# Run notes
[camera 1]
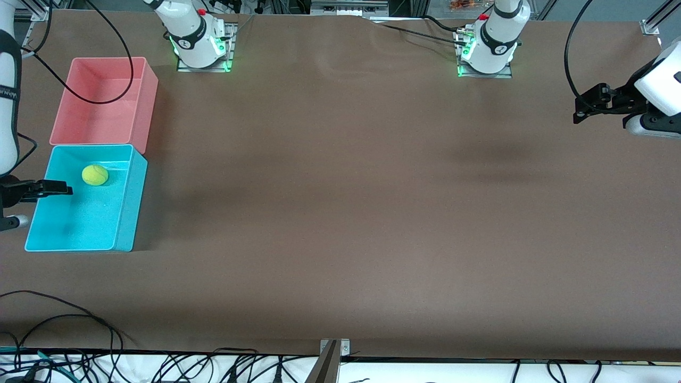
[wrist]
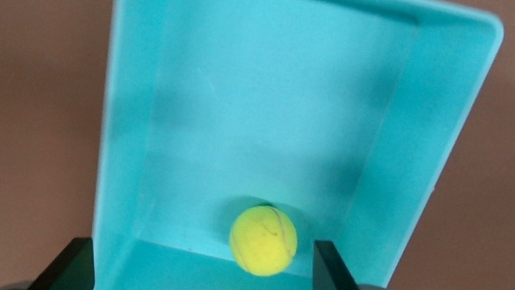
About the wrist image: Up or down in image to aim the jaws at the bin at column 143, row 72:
up
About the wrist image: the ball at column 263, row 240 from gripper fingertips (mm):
181
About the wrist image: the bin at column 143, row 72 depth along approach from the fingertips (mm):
159
